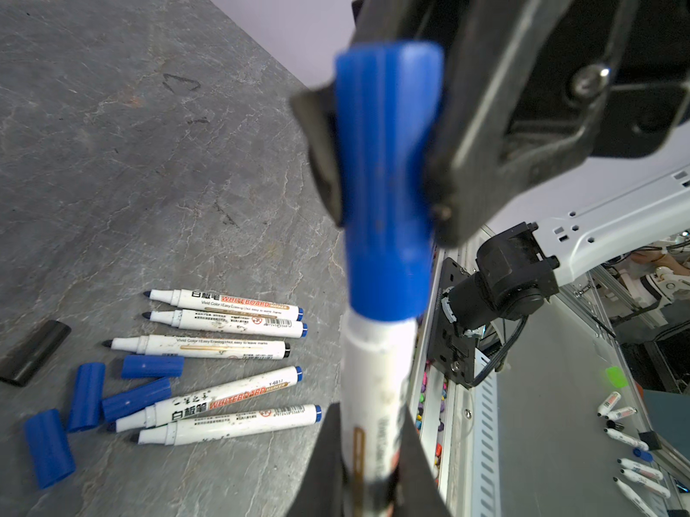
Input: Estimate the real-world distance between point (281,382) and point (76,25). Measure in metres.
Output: about 0.427 metres
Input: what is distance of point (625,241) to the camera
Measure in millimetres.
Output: about 274 millimetres
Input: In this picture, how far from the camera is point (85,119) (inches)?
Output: about 11.1 inches
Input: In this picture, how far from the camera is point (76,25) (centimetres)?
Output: about 33.6 centimetres
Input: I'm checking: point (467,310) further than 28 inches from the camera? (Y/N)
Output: N
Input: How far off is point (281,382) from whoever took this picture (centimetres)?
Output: about 23.8 centimetres
